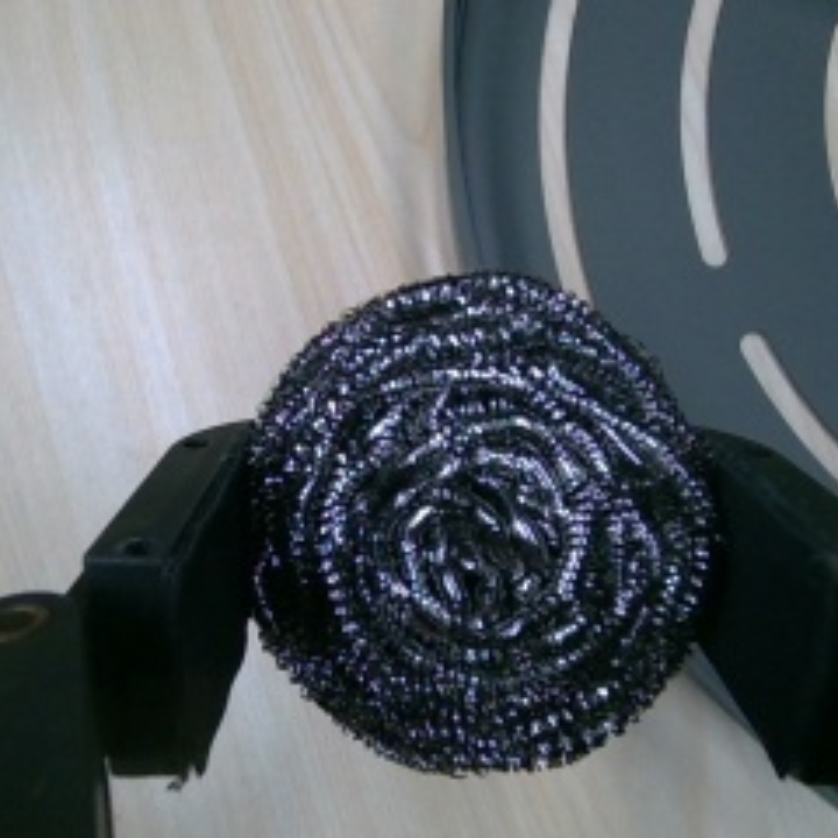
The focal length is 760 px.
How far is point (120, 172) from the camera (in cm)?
22.7
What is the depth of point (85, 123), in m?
0.23
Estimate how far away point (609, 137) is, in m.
0.22
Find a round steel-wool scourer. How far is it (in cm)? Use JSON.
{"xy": [487, 511], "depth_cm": 7.0}
